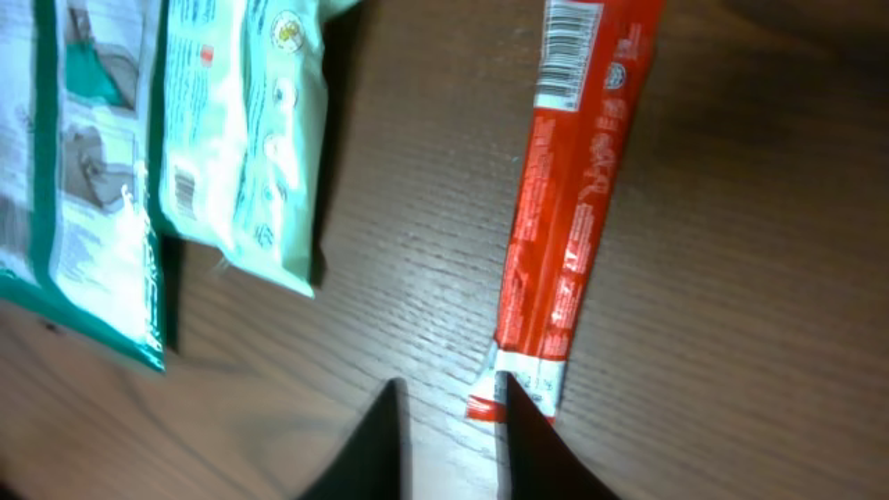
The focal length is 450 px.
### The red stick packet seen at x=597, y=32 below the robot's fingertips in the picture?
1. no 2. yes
1

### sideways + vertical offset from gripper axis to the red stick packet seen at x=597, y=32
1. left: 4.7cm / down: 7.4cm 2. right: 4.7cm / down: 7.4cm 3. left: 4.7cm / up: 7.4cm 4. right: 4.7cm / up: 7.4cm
4

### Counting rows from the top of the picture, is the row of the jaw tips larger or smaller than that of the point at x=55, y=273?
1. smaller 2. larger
2

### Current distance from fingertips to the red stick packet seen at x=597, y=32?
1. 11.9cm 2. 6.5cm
1

